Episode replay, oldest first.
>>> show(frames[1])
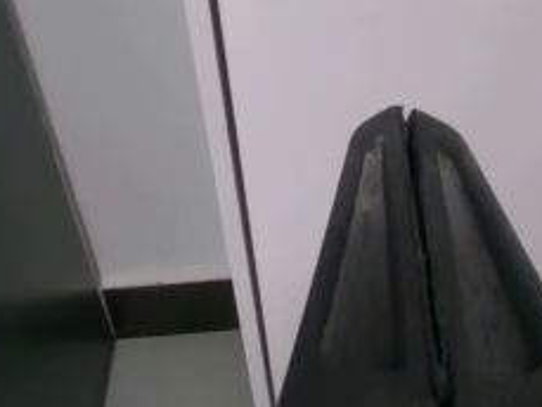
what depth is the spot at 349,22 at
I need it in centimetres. 37.5
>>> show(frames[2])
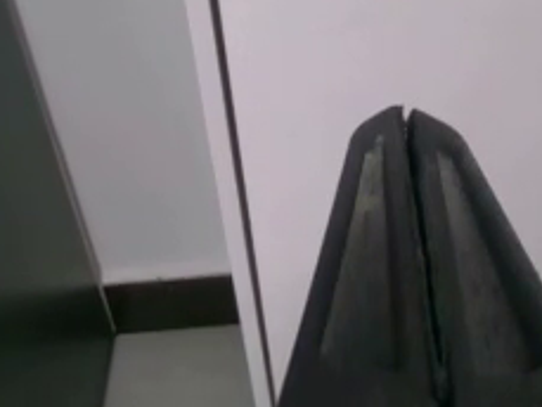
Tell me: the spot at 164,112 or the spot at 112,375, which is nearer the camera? spot at 164,112
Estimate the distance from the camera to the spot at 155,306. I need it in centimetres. 95.8
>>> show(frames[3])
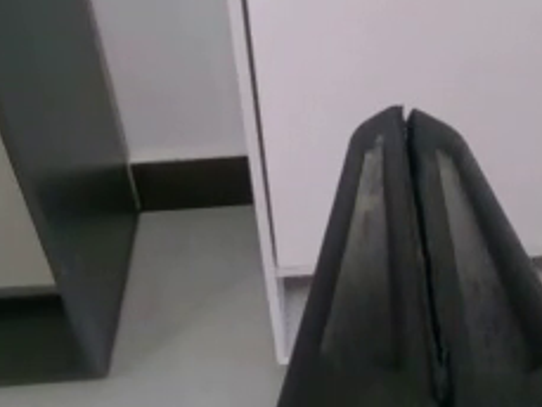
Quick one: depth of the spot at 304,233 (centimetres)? 79.0
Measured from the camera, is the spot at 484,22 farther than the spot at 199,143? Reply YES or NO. NO
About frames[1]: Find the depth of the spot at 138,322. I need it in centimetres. 96.6
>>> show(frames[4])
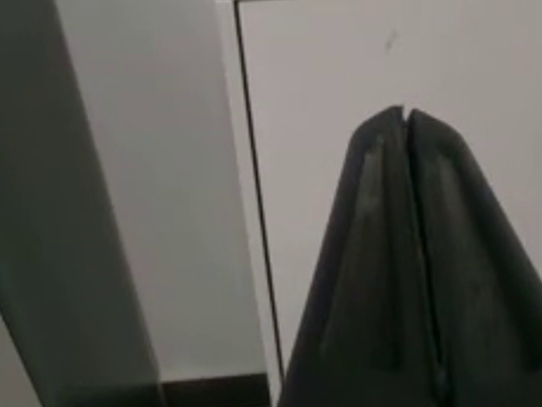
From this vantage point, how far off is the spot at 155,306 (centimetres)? 115.7
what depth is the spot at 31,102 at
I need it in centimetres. 74.9
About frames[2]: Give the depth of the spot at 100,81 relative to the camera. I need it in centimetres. 76.9
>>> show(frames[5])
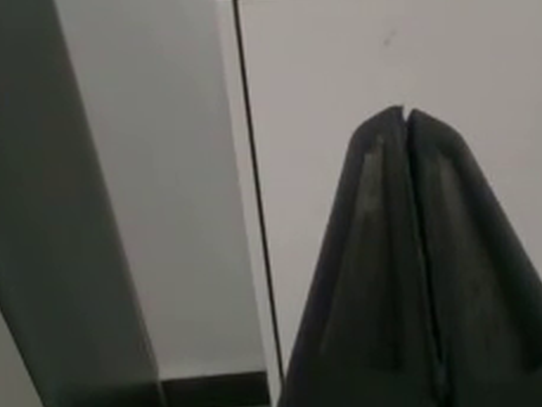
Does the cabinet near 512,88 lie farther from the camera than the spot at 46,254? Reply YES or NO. NO
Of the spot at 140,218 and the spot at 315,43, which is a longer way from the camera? spot at 140,218
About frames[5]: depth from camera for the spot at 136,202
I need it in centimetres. 102.7
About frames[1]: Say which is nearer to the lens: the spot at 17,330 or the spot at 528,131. spot at 528,131
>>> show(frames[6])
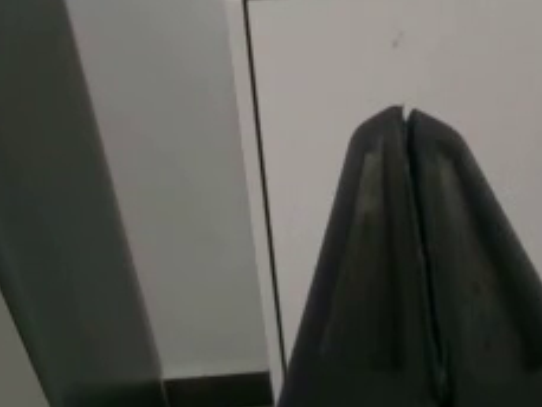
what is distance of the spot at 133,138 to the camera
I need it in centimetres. 96.4
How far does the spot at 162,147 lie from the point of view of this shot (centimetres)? 97.3
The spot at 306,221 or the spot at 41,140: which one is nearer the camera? spot at 306,221
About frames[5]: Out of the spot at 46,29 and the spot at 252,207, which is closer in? spot at 252,207
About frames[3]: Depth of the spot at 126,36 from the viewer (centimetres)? 99.8
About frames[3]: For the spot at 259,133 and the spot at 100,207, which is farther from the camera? spot at 100,207
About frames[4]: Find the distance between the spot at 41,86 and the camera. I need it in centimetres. 78.2
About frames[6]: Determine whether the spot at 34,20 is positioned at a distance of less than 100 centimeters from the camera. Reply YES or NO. YES
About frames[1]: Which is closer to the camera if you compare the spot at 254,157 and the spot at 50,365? spot at 254,157
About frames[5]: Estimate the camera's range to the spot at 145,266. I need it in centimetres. 110.8
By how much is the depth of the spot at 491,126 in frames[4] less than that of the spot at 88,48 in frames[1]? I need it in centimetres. 17.7
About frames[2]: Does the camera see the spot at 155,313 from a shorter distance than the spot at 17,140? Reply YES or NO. NO
